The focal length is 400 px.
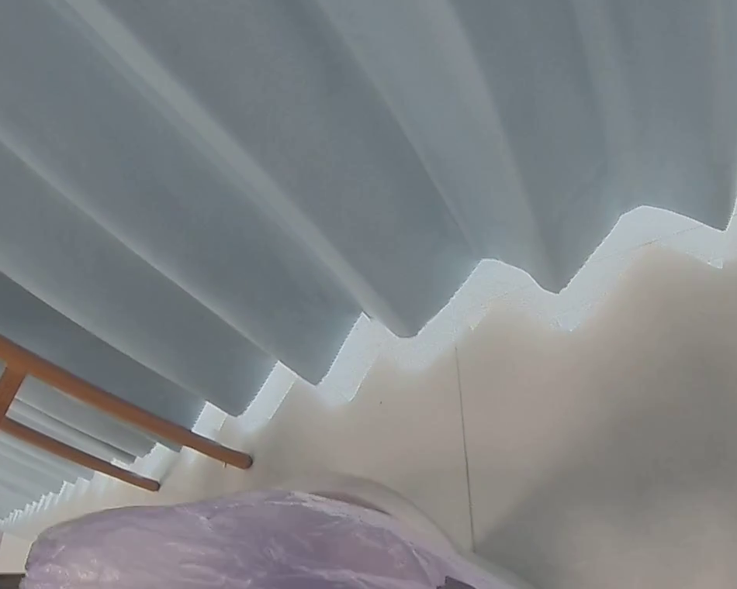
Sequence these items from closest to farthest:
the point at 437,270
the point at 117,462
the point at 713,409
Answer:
the point at 713,409
the point at 437,270
the point at 117,462

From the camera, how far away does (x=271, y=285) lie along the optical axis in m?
0.540

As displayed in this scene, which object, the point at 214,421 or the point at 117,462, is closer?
the point at 214,421

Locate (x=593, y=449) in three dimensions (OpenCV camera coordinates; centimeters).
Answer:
(21.8, 14.5, 32.9)

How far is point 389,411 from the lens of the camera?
52.3 cm

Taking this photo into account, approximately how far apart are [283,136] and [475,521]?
1.377ft

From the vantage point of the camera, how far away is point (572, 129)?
0.364 m

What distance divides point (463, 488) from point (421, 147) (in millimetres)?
376

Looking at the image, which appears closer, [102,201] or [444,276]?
[102,201]

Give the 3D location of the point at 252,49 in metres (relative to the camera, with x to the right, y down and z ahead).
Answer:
(-0.105, -0.217, 0.338)

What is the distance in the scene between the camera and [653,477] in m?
0.275

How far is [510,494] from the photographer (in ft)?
1.153

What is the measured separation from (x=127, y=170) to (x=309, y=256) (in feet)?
0.825

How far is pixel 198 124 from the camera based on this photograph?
34.8 centimetres

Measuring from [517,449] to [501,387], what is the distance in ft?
0.272

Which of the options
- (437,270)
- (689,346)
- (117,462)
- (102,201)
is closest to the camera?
(689,346)

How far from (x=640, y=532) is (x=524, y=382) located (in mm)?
210

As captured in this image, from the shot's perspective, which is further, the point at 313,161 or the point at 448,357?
the point at 448,357

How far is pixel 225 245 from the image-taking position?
1.634ft

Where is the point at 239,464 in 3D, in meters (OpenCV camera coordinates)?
(-0.223, 0.271, 0.621)

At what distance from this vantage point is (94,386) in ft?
1.621

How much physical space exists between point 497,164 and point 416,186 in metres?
0.127

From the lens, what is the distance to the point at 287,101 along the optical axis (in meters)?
0.367
